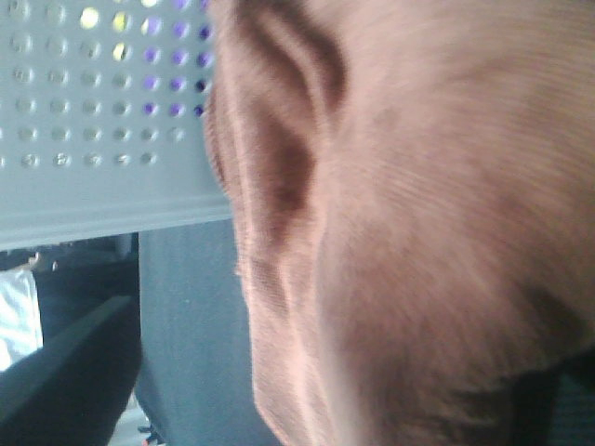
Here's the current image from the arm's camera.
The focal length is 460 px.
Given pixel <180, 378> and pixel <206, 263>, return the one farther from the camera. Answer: pixel <180, 378>
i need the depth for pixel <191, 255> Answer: 32.7 centimetres
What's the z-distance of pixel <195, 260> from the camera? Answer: 32.0 centimetres
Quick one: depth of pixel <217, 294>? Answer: 29.3 centimetres
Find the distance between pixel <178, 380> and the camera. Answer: 38.1 centimetres
